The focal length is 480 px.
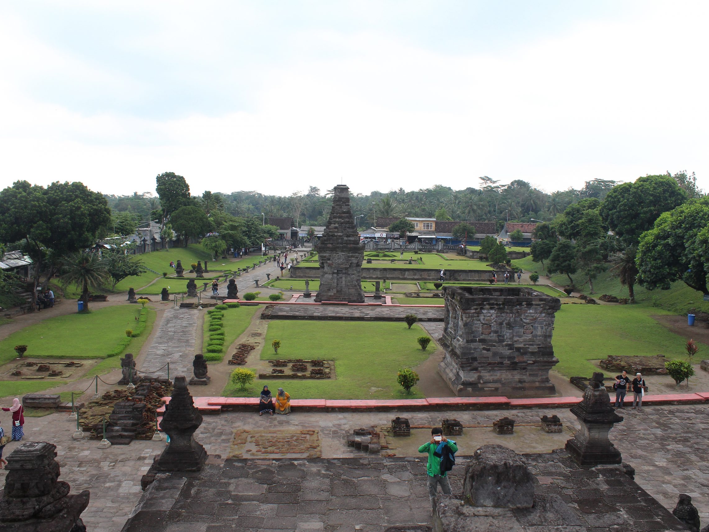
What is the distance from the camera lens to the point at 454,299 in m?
15.4

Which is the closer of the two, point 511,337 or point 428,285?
point 511,337

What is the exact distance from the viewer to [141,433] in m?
11.8

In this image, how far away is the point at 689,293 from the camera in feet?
96.1

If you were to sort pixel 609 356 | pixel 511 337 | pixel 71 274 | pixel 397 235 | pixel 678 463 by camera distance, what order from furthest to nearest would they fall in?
pixel 397 235 → pixel 71 274 → pixel 609 356 → pixel 511 337 → pixel 678 463

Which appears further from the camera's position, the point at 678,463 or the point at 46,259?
the point at 46,259

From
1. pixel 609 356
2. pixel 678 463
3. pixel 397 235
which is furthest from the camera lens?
pixel 397 235

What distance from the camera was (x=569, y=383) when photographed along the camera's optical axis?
53.6ft

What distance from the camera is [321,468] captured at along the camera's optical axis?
355 inches

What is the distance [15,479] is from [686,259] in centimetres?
2765

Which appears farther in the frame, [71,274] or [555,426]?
[71,274]

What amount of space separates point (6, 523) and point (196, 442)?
3.88m

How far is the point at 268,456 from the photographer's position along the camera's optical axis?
10791 mm

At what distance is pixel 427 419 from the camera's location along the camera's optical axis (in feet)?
43.2

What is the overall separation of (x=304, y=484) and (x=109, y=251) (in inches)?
1231

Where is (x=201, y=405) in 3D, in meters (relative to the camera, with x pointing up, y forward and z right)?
(-3.90, 13.44, -4.27)

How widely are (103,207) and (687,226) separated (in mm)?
31557

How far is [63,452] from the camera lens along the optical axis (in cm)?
1103

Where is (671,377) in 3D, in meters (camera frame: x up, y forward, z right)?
(-3.95, 17.08, 11.18)

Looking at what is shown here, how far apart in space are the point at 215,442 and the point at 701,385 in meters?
15.8

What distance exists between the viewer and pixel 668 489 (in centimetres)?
996

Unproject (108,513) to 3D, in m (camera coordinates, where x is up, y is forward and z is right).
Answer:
(-4.53, 8.83, -4.51)

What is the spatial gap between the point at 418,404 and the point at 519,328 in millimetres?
3948
